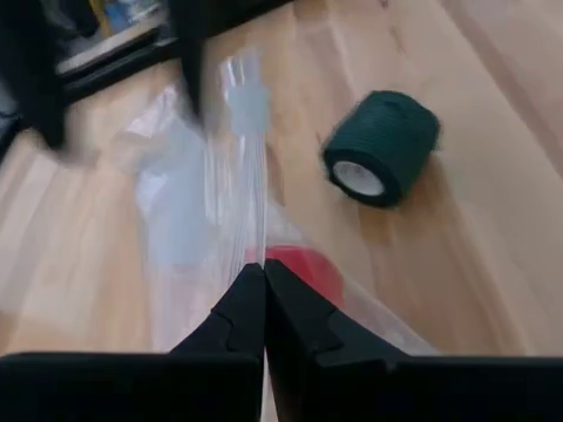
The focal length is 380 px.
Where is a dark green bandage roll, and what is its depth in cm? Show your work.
Location: (379, 148)
Edges: (348, 195), (413, 98)
Apparent size = sqrt((413 - 348)**2 + (195 - 98)**2) = 117 px
Physical size ~ 6.8 cm
Distance from the camera = focal length * physical size / apparent size = 380 * 6.8 / 117 = 22.1 cm
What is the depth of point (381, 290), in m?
0.212
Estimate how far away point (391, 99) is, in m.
0.223
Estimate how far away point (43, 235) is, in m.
0.410
